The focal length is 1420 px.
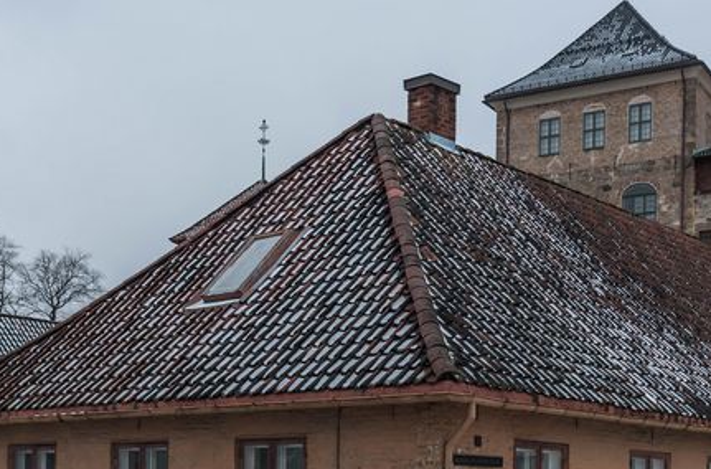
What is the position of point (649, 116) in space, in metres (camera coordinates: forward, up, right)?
(53.80, 4.46, 11.11)

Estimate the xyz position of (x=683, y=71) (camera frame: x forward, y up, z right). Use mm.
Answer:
(52768, 6030, 12179)

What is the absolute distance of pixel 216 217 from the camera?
60.3 ft

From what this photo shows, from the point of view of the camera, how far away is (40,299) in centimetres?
5372

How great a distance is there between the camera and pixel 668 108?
53.2m

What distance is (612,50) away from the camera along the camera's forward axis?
183 feet

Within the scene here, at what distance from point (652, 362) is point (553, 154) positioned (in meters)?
41.0

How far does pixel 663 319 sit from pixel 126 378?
7.16 meters

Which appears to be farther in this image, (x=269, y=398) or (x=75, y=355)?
(x=75, y=355)

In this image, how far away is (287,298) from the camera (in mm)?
14443

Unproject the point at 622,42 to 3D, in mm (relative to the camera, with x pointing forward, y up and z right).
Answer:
(55988, 7572, 10527)

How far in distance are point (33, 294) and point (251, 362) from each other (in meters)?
40.8

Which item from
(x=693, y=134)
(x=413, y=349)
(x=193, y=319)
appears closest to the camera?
(x=413, y=349)

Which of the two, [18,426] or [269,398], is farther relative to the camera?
[18,426]

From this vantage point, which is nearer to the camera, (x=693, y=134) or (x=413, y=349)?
(x=413, y=349)

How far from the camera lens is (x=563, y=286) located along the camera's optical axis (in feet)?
54.3

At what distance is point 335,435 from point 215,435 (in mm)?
1491

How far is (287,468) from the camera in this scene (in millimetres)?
13009

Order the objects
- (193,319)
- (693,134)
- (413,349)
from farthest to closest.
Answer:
1. (693,134)
2. (193,319)
3. (413,349)

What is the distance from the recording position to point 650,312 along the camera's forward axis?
1782cm

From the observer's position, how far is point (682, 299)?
19751mm

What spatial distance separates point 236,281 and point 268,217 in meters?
1.48

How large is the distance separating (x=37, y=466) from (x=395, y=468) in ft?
16.4
